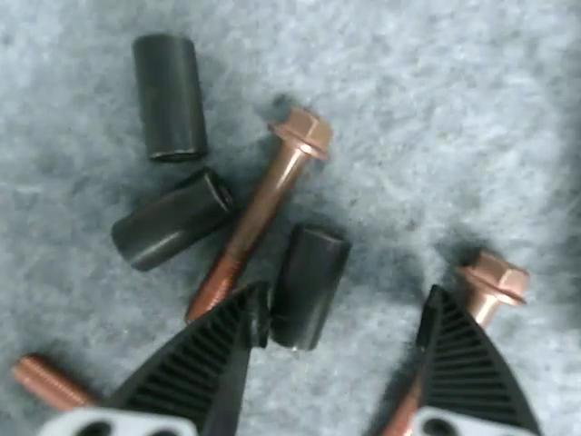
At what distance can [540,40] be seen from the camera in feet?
0.387

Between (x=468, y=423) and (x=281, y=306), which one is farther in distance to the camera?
(x=281, y=306)

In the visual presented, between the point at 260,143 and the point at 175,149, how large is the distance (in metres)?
0.026

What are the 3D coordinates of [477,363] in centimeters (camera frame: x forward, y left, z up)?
(8.8, -3.8, -3.1)

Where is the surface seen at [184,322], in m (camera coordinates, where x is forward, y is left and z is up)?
(0.133, 0.038, -0.034)

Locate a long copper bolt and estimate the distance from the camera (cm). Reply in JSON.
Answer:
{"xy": [262, 209], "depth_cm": 11.9}

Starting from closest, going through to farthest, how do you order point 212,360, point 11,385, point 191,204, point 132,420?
point 132,420 < point 212,360 < point 191,204 < point 11,385

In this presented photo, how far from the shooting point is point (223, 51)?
127mm

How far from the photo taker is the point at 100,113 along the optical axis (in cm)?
13.2

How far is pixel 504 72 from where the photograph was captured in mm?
119

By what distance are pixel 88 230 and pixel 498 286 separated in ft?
0.412

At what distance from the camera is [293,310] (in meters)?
0.117

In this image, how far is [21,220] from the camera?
13.6 cm

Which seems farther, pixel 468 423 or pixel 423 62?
pixel 423 62

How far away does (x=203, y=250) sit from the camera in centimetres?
13.1

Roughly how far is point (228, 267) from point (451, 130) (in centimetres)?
7.8

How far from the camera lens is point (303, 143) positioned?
0.371 ft

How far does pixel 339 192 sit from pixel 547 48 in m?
0.072
